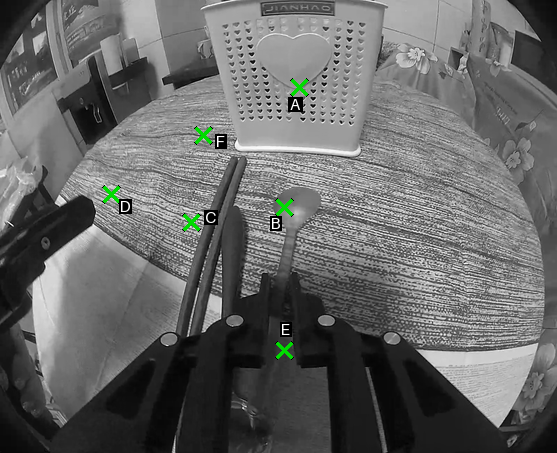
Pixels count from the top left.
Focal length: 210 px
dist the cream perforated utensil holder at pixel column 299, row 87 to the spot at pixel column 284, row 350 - 0.191 meters
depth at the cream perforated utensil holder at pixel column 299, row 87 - 0.151 meters
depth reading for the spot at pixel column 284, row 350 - 0.106 meters
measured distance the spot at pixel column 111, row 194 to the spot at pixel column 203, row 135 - 0.137 meters
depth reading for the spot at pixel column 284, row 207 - 0.164 meters
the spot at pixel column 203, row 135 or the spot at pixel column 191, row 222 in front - The spot at pixel column 191, row 222
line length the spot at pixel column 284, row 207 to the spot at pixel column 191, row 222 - 0.076 meters
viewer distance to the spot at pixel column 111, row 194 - 0.197 meters
